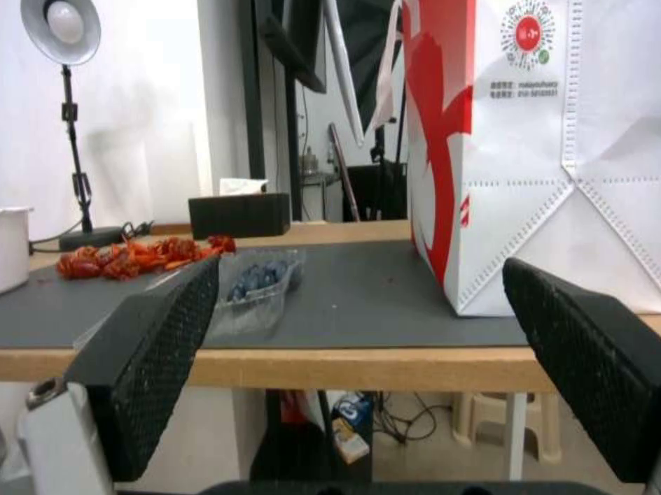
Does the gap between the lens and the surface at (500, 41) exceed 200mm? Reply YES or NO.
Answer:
YES
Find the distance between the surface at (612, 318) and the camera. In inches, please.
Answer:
Approx. 3.3in
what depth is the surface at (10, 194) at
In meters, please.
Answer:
Approx. 1.073m
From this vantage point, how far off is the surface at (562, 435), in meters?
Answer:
Approx. 1.428m
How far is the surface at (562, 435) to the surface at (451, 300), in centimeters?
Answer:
Approx. 149.2cm
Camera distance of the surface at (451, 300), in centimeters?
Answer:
Approx. 34.6cm
